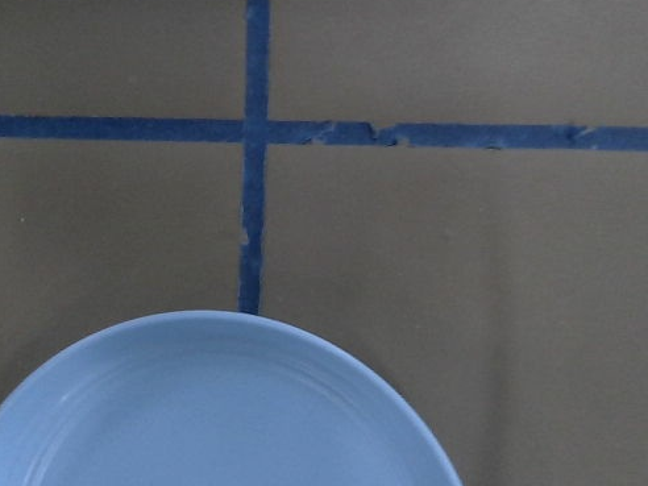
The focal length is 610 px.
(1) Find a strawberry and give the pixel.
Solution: No strawberry in view, so I can't say.
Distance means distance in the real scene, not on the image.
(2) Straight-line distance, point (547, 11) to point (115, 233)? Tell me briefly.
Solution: Point (547, 11) and point (115, 233) sit about 20.0 centimeters from each other.
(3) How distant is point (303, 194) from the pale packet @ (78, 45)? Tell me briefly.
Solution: I don't see any pale packet in this image.
